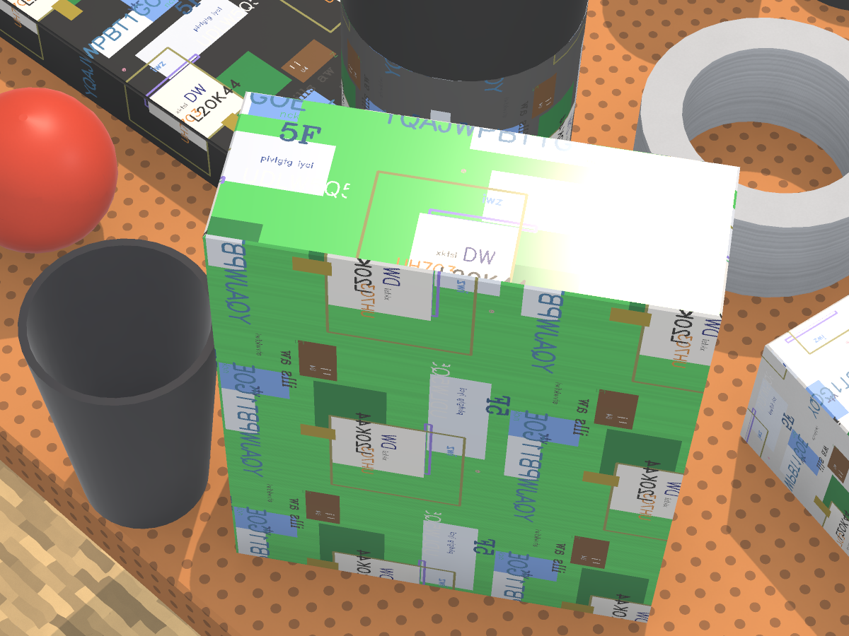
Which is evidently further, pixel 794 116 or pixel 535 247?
pixel 794 116

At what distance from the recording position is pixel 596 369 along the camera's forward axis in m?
0.658

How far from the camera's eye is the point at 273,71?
89.8cm

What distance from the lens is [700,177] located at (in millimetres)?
653

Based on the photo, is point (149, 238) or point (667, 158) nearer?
point (667, 158)

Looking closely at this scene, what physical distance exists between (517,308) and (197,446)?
182 millimetres

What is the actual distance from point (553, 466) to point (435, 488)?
0.048 m

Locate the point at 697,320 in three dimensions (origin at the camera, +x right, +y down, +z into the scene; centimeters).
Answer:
(8.0, 0.1, 62.7)

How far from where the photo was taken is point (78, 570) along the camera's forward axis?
1.813m

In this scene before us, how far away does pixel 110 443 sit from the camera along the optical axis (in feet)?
2.436

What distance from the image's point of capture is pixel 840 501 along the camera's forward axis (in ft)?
2.599

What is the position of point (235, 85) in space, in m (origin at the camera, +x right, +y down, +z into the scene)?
(-0.079, -0.097, 0.894)

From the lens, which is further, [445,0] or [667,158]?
[445,0]

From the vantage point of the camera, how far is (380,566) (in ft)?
2.596

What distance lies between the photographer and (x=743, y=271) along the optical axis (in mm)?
862

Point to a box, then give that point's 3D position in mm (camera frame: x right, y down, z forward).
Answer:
(461, 349), at (11, 10, 662)

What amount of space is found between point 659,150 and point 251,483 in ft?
0.731

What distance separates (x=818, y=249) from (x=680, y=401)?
0.686ft
